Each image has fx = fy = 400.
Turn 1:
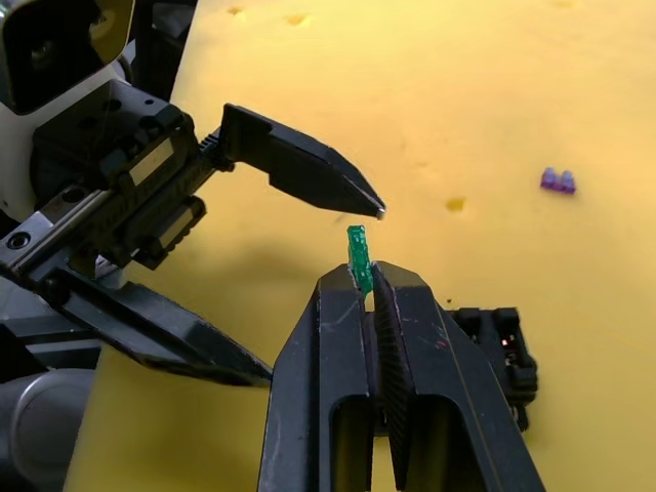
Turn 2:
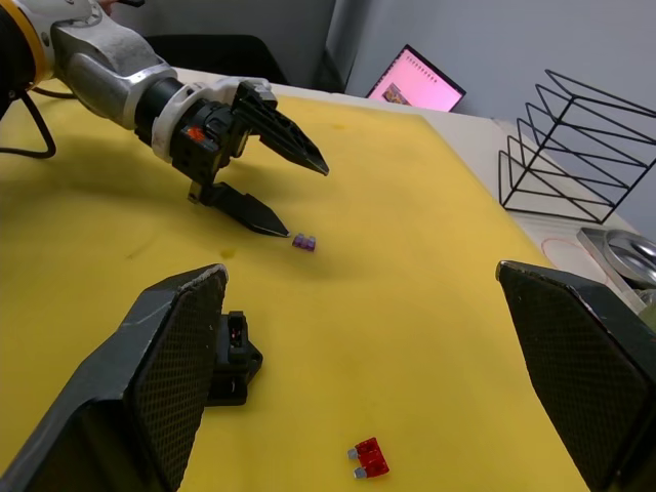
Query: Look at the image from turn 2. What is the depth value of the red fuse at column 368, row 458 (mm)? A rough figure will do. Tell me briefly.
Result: Roughly 212 millimetres from the viewpoint.
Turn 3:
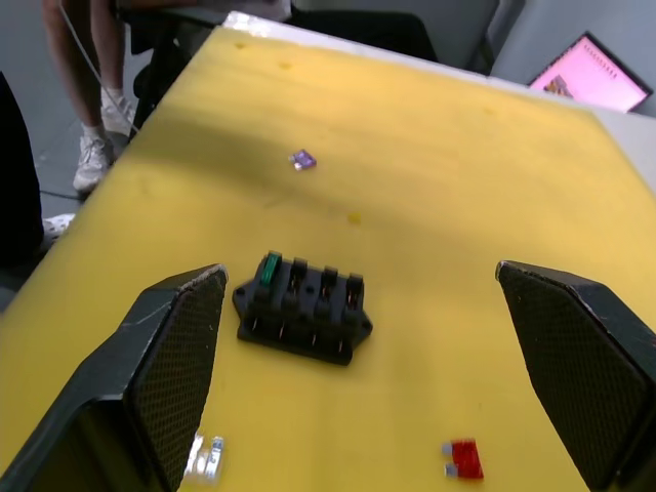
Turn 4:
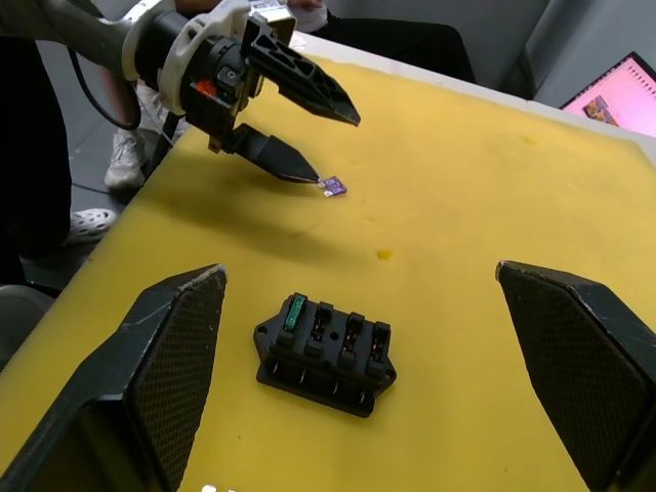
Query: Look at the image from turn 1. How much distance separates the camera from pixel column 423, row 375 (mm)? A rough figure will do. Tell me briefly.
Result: Roughly 62 millimetres.
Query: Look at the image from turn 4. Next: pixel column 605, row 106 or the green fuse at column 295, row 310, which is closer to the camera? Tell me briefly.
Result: The green fuse at column 295, row 310.
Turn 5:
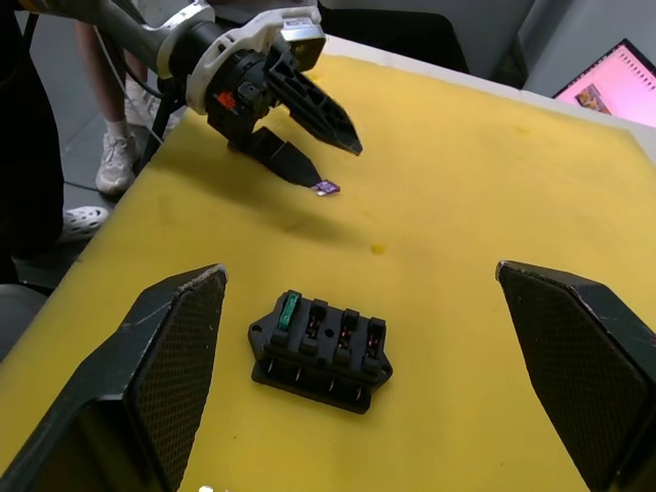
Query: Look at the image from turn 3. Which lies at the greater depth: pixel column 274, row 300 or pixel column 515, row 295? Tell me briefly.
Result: Pixel column 274, row 300 is further away.
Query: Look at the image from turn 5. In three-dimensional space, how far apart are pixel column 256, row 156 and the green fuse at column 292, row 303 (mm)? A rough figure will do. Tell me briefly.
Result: Approximately 165 millimetres.
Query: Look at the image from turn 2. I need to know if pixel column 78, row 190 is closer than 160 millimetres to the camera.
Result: No.
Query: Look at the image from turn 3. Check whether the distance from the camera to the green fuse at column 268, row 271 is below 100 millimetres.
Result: No.
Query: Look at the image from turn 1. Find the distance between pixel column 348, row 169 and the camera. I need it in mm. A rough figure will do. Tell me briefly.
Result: Somewhere near 156 millimetres.
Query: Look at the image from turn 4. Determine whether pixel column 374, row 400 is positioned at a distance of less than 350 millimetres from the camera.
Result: Yes.
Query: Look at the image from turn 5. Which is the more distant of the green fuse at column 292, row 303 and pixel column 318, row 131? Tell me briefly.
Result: I'd go with pixel column 318, row 131.
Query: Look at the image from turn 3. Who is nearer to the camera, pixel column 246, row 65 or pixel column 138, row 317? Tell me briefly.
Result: It's pixel column 138, row 317.
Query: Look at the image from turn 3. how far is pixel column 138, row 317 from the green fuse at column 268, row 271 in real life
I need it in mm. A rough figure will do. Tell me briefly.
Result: Approximately 145 millimetres.
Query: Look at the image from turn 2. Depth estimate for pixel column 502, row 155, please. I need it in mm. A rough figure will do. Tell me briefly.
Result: 655 millimetres from the camera.
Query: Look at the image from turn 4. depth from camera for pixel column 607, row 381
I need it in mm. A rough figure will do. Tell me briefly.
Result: Roughly 65 millimetres.
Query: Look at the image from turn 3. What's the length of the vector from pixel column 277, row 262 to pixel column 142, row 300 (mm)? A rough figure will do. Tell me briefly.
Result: 148 millimetres or so.
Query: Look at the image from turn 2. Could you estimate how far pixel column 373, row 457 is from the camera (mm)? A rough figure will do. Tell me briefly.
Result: Looks like 213 millimetres.
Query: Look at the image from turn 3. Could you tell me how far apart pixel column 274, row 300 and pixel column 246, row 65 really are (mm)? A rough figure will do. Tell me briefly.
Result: 335 millimetres
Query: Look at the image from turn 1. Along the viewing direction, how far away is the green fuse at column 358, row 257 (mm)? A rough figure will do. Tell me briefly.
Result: 106 millimetres.
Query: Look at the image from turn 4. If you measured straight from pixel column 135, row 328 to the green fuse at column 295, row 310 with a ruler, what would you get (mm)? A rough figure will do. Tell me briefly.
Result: Around 144 millimetres.
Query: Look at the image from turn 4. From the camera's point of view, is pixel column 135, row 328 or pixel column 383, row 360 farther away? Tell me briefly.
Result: Pixel column 383, row 360 lies farther out.
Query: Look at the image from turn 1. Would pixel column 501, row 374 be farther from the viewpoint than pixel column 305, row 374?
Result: Yes.
